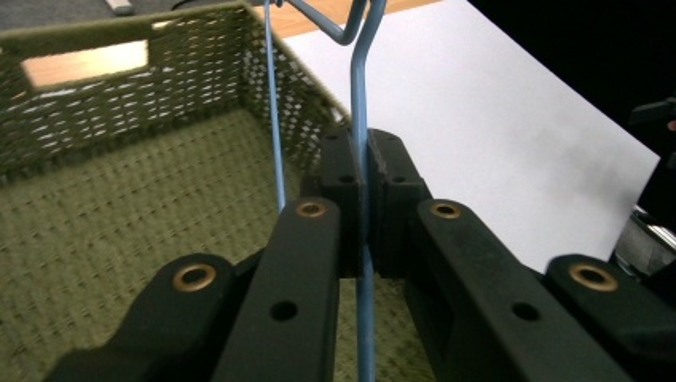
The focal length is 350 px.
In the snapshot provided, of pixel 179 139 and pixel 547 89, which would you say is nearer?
pixel 179 139

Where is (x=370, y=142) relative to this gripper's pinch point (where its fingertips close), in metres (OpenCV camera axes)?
(0.005, -0.011, 0.001)

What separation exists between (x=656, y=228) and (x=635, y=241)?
11.2 centimetres

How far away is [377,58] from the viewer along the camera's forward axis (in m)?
0.520

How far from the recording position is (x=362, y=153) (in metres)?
0.110

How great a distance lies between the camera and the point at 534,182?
0.479 m

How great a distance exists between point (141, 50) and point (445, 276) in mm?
435

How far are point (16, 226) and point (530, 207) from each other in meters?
0.523

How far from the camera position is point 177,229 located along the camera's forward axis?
0.286 meters

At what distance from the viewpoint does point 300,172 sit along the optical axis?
35.4 centimetres

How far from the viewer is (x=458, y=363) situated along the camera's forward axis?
0.198 ft

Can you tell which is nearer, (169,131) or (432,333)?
(432,333)

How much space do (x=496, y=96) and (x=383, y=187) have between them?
569mm

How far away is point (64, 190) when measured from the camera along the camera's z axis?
0.907ft

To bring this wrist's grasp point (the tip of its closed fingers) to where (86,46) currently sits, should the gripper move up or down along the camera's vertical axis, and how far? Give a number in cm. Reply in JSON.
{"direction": "up", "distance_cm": 9.8}

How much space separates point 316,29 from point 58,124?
1.188ft

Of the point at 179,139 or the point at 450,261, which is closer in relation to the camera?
the point at 450,261

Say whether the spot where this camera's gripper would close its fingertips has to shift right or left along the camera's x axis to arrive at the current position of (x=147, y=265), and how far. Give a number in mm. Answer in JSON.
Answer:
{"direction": "left", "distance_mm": 152}

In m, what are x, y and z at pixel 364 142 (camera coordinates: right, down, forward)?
(0.008, -0.016, 0.112)

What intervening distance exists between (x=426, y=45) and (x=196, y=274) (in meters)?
0.616

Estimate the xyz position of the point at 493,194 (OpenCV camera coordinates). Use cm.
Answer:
(19.7, 0.5, 43.7)

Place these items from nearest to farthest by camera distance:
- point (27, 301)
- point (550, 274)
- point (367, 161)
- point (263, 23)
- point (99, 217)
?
1. point (550, 274)
2. point (367, 161)
3. point (27, 301)
4. point (99, 217)
5. point (263, 23)

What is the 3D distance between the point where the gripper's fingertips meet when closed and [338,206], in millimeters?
22

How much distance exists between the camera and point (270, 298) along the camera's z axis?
54 millimetres

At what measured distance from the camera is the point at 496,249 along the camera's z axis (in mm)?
65

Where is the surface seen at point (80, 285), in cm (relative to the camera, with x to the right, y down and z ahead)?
(-18.4, 6.8, 24.6)

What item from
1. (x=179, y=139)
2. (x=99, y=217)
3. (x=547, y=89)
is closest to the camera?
(x=99, y=217)
